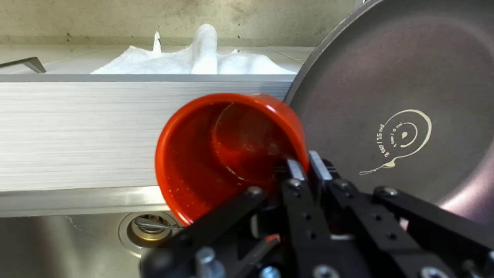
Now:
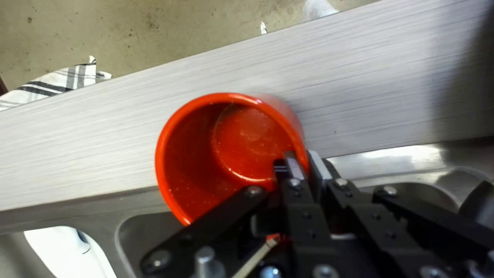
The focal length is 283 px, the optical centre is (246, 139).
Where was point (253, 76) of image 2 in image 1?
[116, 111]
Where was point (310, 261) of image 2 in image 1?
on the gripper
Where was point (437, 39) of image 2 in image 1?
hidden
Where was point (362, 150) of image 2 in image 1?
hidden
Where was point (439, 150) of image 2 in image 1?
hidden
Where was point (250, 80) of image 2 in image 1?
[113, 114]
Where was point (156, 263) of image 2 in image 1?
on the gripper
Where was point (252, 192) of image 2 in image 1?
on the gripper
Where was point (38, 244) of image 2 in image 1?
out of view
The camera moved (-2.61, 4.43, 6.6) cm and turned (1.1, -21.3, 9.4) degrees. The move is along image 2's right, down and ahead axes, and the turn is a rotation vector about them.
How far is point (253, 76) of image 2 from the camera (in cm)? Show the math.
Same point in image 1: (116, 111)
Lens distortion: small
With the camera's turn undone = (116, 111) rotated by (-1.1, 21.3, -9.4) degrees = (227, 130)
Shift in y = 130 - 76 = 54 px
Pixels from centre = 130 - 139 = -9 px
Depth = (focal length × move down - pixels from centre × move ahead) / shift = (283 × 4.43 - (-9) × 6.6) / 54 = (1253.69 - (-59.4)) / 54 = 1313.09 / 54 = 24.3 cm
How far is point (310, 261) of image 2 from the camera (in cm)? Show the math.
Same point in image 1: it moves with the camera, so can't triangulate
Depth by eye ≈ 7.6 cm
